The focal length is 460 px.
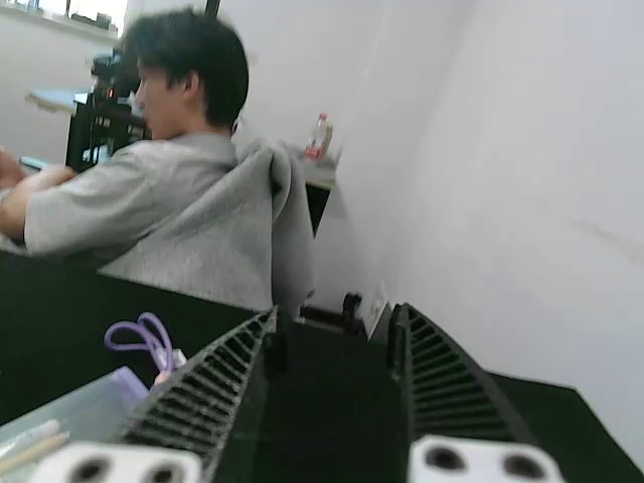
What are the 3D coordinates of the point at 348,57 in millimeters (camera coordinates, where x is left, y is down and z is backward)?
(-129, -731, -1862)

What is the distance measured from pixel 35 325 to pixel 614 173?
2.864 feet

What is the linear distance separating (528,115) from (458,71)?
23.99 inches

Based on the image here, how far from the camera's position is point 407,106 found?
5.697 ft

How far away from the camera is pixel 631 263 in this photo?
68.4cm

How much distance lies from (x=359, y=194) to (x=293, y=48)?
2.217 feet

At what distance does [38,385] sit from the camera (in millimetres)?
401

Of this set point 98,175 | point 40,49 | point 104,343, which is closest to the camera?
point 104,343

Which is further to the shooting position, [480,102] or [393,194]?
[393,194]

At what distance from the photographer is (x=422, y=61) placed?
169.7 centimetres

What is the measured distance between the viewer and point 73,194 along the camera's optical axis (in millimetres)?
675

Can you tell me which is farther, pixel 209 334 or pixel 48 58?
pixel 48 58

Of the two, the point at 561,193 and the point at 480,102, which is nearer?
the point at 561,193

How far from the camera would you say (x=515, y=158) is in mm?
1094

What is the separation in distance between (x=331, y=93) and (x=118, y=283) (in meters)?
1.516

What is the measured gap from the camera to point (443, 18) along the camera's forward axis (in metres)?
1.654

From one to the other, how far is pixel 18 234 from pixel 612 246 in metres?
0.919

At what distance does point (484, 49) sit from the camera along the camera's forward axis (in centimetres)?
145.4

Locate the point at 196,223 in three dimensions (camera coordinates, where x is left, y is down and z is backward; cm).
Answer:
(18.6, -2.1, -70.5)

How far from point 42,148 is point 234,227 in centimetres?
202.9

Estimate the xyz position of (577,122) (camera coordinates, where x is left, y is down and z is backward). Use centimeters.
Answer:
(-51.8, -23.0, -91.4)

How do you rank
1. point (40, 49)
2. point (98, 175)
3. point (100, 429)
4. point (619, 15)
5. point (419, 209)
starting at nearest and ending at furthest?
point (100, 429) < point (98, 175) < point (619, 15) < point (419, 209) < point (40, 49)

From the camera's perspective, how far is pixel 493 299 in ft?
3.307
